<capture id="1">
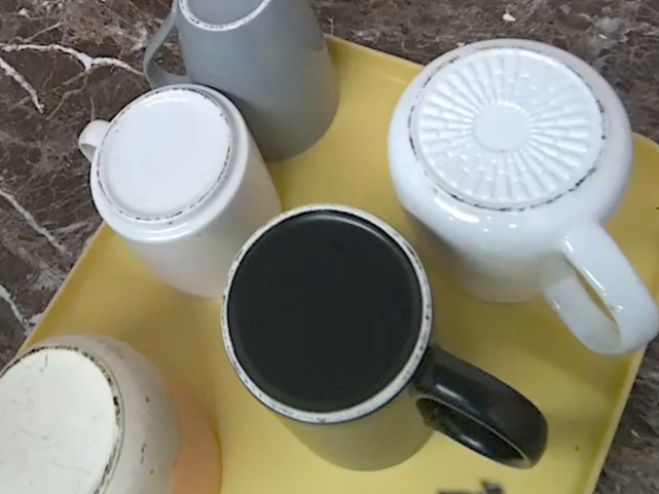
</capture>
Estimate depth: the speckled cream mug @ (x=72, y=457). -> 25.6 cm
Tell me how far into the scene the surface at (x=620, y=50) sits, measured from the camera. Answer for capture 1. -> 40.2 cm
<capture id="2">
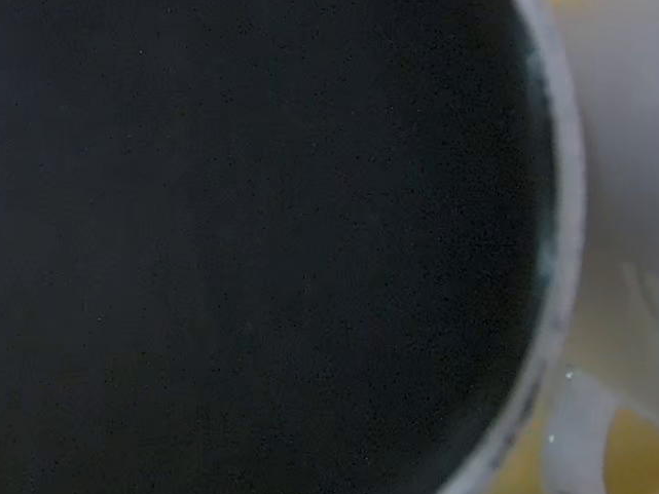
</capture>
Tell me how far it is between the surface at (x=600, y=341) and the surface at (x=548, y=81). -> 6.4 cm
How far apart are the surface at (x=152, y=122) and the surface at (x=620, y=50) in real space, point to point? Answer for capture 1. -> 25.7 cm
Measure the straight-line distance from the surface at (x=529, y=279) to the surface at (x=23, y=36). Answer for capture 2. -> 5.3 cm
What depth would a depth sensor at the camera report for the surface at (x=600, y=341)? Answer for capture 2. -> 12.4 cm
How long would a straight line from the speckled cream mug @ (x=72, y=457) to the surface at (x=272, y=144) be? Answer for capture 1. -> 19.4 cm
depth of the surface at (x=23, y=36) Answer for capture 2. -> 5.9 cm
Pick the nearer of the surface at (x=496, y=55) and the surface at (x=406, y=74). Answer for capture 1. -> the surface at (x=496, y=55)
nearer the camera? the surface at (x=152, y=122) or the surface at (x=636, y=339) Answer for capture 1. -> the surface at (x=636, y=339)
